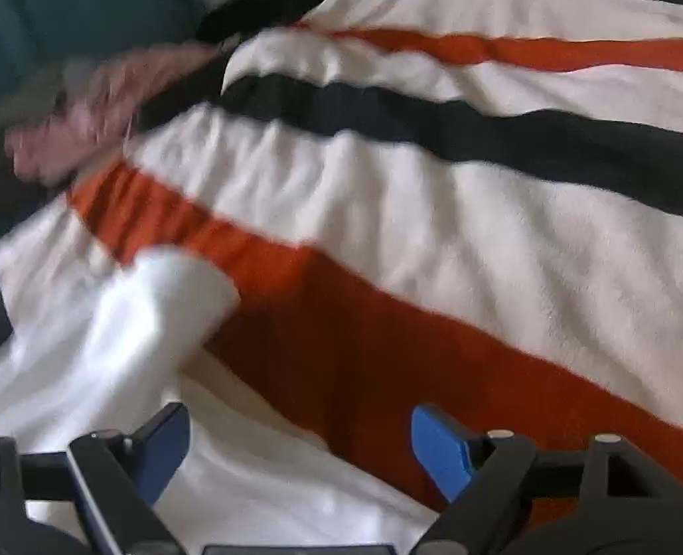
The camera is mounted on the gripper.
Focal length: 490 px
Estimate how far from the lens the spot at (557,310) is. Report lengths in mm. 199
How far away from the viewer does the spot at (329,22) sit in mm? 668
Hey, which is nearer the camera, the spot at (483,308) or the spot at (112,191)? spot at (483,308)
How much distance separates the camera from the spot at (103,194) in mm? 466
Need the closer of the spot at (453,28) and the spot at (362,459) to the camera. spot at (362,459)
